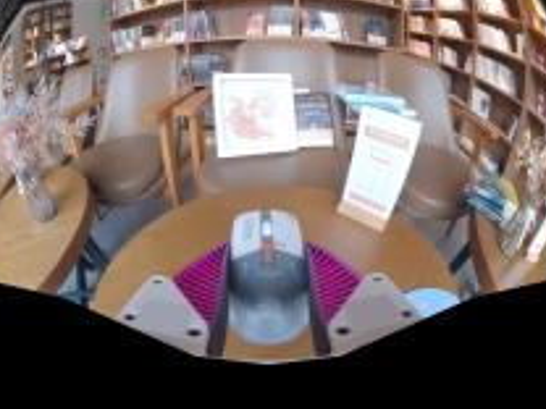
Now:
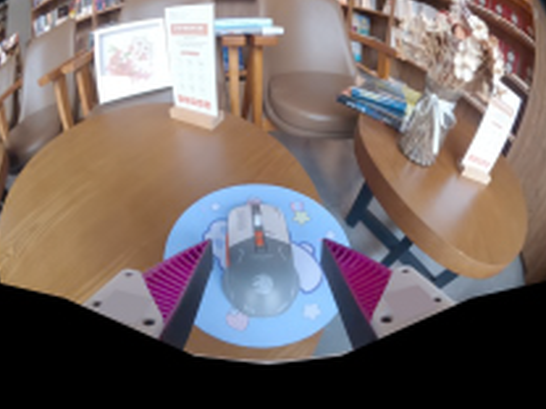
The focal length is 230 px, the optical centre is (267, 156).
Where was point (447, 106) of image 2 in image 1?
[533, 214]
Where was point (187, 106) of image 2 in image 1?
[358, 204]
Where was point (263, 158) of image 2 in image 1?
[425, 263]
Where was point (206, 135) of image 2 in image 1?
[376, 236]
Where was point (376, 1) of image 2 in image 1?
[458, 57]
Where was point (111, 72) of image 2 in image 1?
[232, 124]
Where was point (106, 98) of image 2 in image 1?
[226, 153]
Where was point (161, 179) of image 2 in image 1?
hidden
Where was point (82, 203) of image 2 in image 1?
hidden
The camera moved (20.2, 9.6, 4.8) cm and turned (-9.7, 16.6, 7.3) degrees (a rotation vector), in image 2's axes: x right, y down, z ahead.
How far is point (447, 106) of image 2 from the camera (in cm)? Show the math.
Same point in image 1: (533, 214)
Lens distortion: too large to triangulate
Depth ≈ 28.5 cm
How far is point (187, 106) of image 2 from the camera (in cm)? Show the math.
Same point in image 1: (358, 204)
Lens distortion: too large to triangulate
Depth ≈ 40.5 cm
